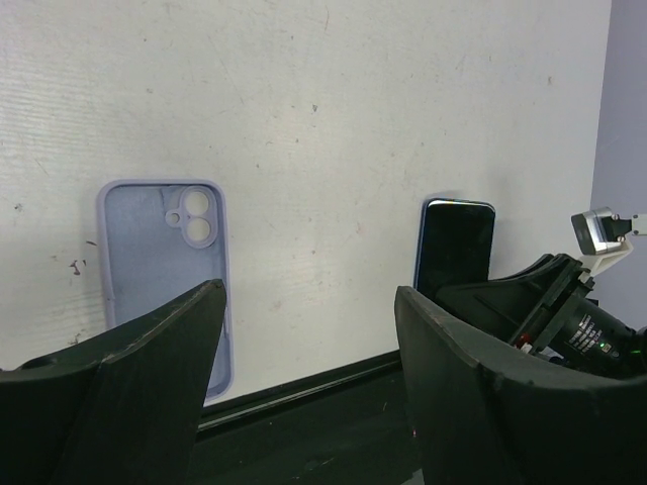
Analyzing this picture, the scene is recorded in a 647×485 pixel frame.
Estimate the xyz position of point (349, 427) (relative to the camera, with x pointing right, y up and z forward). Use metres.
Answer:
(0.026, -0.170, 0.372)

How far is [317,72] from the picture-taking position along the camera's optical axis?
0.308 metres

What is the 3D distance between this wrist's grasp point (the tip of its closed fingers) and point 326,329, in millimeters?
201

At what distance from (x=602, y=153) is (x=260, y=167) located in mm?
649

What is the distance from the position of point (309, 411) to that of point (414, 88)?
0.311 m

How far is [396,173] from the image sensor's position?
373 mm

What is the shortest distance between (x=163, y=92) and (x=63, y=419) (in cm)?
22.8

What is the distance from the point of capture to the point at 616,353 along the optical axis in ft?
1.077

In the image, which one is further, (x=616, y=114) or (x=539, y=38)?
(x=616, y=114)

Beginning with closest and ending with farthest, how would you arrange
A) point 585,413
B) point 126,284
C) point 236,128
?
point 585,413
point 126,284
point 236,128

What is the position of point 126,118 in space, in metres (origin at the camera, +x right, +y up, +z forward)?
(-0.115, 0.076, 0.233)

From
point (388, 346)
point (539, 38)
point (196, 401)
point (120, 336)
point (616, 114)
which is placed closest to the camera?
point (120, 336)

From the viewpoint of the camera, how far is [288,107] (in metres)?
0.297

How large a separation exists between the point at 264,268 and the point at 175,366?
0.197m

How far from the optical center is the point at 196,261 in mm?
267

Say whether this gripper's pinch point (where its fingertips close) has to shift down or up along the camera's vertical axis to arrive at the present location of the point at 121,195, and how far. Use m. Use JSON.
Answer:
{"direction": "up", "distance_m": 0.048}

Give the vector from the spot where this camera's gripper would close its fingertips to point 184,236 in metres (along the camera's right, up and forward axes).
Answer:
(-0.085, 0.024, 0.111)

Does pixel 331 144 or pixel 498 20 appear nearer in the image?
pixel 331 144

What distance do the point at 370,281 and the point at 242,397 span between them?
0.150 m

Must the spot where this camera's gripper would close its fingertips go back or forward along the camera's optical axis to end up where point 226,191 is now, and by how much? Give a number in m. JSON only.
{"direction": "forward", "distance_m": 0.126}

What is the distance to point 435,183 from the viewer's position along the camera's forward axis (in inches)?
16.03

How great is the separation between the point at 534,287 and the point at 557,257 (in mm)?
42

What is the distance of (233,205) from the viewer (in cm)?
27.9

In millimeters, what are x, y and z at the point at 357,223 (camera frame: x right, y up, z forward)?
(32, 20, 351)

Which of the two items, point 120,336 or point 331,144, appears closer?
point 120,336

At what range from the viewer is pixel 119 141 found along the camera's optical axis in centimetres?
23.2

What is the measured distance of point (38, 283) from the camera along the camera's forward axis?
0.216 m
